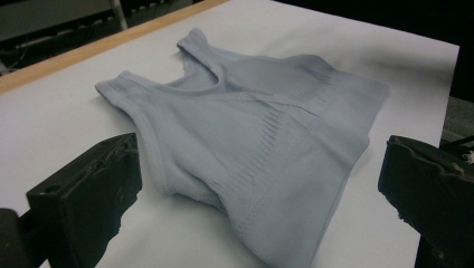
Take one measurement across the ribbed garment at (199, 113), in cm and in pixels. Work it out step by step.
Real size ≈ 30.2 cm
Edge pixels: (119, 75), (344, 183)
Apparent size = sqrt((344 - 119)^2 + (183 - 75)^2) = 250 px
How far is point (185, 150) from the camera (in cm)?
22.0
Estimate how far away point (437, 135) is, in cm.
28.7
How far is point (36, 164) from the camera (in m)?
0.255
